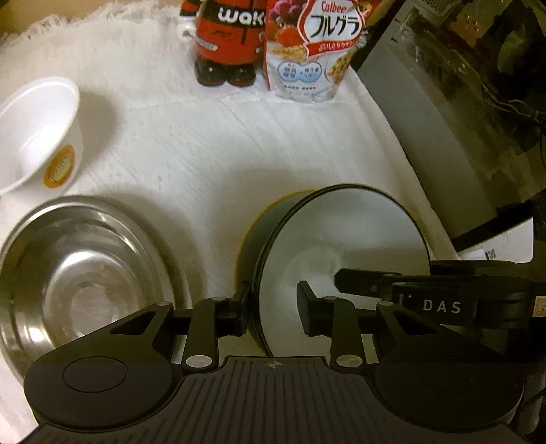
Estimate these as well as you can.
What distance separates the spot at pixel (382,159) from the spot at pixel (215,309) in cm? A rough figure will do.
34
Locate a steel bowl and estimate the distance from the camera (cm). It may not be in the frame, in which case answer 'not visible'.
(78,270), 18 centimeters
